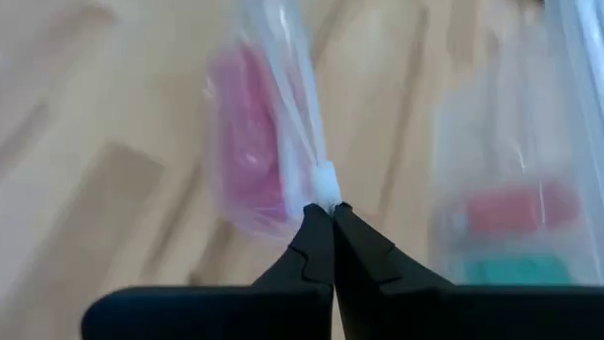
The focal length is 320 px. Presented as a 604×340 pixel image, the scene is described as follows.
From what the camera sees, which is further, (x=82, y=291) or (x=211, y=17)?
(x=211, y=17)

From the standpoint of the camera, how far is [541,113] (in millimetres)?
412

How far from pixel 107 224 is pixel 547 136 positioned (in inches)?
19.10

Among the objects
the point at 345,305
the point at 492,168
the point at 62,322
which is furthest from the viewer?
the point at 492,168

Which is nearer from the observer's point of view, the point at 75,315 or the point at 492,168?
the point at 75,315

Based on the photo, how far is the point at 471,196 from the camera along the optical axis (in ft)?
1.069

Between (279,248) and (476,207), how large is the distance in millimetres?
177

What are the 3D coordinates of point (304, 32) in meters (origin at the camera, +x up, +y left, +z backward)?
(0.140, -0.002, -0.324)

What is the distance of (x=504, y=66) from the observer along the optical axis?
0.417 meters

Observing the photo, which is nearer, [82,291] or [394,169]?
[82,291]

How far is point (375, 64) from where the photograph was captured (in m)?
0.342

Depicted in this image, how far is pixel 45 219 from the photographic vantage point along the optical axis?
0.200 m

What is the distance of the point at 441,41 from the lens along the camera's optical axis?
1.285 feet

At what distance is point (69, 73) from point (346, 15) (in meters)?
0.271

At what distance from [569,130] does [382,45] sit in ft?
0.916

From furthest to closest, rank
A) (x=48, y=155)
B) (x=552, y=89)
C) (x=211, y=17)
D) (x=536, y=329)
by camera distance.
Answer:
1. (x=552, y=89)
2. (x=211, y=17)
3. (x=48, y=155)
4. (x=536, y=329)

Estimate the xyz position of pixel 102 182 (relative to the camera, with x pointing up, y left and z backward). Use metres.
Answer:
(-0.009, 0.138, -0.218)

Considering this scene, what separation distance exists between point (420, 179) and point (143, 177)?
0.805ft

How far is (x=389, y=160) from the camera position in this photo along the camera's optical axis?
1.009 ft

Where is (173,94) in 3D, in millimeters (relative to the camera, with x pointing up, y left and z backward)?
(61, 103, -256)

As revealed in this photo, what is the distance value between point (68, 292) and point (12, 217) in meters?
0.058

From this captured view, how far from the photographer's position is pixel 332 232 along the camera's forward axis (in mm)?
83

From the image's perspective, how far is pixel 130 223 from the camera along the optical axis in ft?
0.710
